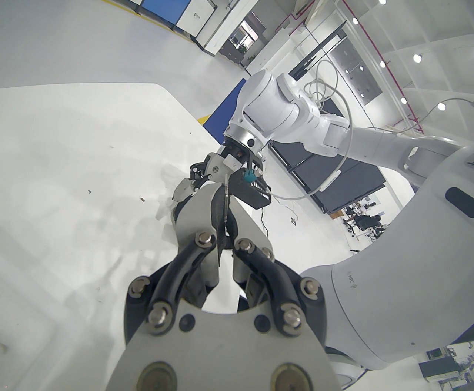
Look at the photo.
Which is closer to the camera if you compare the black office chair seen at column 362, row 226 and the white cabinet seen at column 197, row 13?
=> the white cabinet
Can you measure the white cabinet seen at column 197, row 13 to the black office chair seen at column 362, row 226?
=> about 7.481 meters
